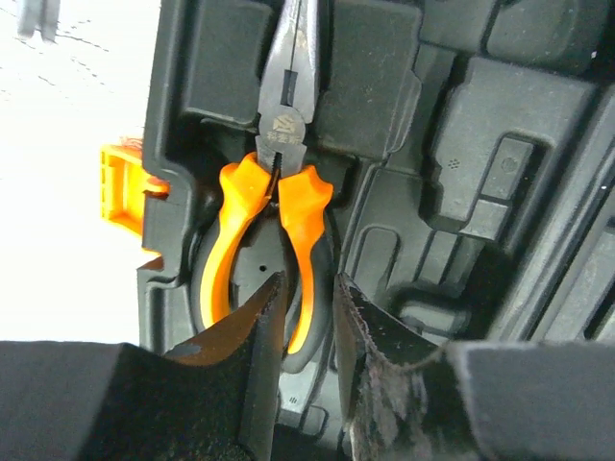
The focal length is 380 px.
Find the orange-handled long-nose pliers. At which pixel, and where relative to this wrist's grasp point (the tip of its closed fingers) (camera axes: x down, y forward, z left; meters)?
(302, 200), offset (-0.030, -0.021, 0.002)

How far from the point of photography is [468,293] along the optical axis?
16.2cm

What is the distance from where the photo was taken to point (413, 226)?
15.8cm

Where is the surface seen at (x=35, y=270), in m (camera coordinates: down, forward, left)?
(0.019, 0.199, 0.148)

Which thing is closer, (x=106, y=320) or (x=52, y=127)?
(x=52, y=127)

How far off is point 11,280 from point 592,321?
0.917 ft

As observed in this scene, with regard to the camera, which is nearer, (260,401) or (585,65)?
(260,401)

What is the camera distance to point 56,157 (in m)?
0.17

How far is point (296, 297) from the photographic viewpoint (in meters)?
0.15

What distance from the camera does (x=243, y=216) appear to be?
13.4cm

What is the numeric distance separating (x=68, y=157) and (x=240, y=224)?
0.329 ft

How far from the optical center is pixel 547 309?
5.35 inches

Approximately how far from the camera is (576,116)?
4.58 inches

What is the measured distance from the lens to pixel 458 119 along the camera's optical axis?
12.2 centimetres

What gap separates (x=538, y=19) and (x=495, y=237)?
0.254 ft

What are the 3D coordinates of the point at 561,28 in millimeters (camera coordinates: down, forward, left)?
(-71, 128, -87)

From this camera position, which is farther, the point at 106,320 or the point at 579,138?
the point at 106,320

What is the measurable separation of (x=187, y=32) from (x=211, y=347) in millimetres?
101
